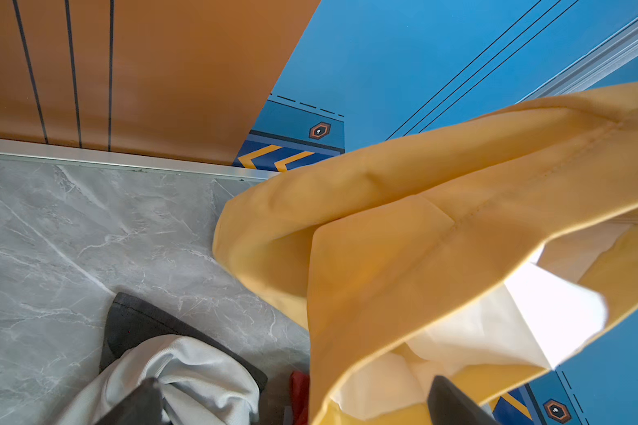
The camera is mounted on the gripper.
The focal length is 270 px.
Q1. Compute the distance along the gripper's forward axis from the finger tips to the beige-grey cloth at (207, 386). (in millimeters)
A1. It's 130 mm.

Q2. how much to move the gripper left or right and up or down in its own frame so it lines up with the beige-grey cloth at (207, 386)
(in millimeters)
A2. The gripper should go 92 mm left and 171 mm down.

